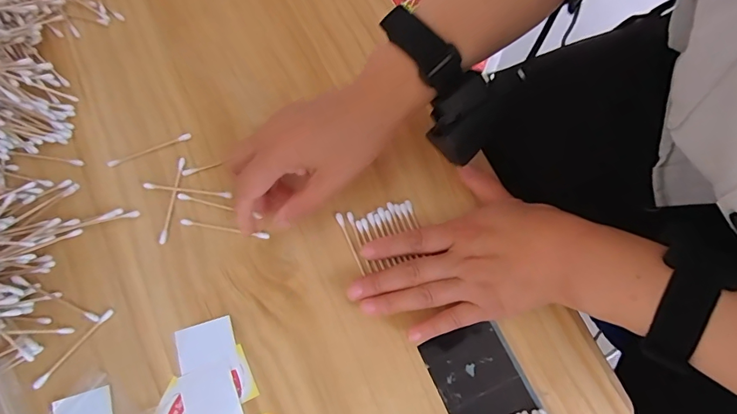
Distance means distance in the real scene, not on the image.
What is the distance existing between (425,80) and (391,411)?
22.6cm

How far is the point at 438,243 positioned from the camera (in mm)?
311

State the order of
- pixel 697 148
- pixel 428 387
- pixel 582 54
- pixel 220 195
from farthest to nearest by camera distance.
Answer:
1. pixel 582 54
2. pixel 220 195
3. pixel 428 387
4. pixel 697 148

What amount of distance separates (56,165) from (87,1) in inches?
6.63

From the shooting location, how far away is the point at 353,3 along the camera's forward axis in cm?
39.0

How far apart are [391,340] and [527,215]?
131 millimetres

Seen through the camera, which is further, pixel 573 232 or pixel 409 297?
pixel 409 297

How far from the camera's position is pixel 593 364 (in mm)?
304

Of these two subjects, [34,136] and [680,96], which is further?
[34,136]

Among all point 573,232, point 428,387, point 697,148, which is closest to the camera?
point 697,148

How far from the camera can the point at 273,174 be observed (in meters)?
0.283

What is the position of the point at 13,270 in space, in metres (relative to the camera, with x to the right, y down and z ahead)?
(-0.271, 0.048, 0.325)

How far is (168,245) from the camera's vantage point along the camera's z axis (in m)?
0.337

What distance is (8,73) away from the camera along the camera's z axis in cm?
34.4

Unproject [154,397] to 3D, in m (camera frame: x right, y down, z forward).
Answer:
(-0.155, 0.138, 0.308)

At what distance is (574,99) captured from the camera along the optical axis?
1.262 feet

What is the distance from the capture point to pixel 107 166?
1.173 feet

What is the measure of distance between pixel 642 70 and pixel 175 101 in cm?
40.4

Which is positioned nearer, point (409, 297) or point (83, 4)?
point (409, 297)

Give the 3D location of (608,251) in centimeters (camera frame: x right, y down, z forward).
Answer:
(14.3, 2.6, 25.3)

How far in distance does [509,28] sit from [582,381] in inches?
9.78

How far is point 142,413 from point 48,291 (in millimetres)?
122

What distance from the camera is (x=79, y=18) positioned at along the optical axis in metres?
0.401
